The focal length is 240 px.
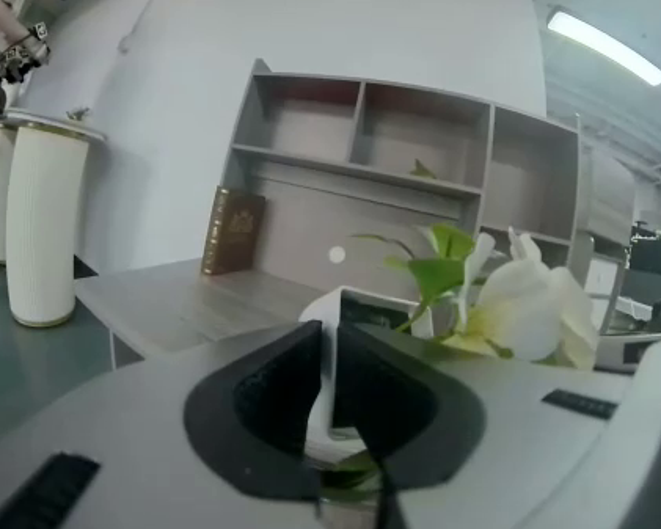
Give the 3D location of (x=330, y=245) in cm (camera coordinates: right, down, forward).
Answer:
(0.0, -5.1, 65.7)

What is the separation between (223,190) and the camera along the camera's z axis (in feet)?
1.693

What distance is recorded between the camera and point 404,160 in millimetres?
580

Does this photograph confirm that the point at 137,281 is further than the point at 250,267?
No

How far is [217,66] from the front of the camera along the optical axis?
2.055 feet

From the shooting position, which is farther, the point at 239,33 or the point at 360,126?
the point at 239,33

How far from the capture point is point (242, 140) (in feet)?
1.805

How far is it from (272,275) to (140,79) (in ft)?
3.712

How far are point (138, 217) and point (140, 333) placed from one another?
2.519ft

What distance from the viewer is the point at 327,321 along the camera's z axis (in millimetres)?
123

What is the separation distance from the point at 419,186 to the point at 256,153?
0.411 meters

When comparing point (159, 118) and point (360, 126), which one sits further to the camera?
point (159, 118)

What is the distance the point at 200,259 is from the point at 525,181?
3.128ft

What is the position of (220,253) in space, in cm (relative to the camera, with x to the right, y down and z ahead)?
(-27.5, -2.0, 56.4)

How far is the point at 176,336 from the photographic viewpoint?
12.59 inches

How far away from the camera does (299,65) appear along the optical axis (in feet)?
1.900

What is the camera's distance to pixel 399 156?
0.580 metres
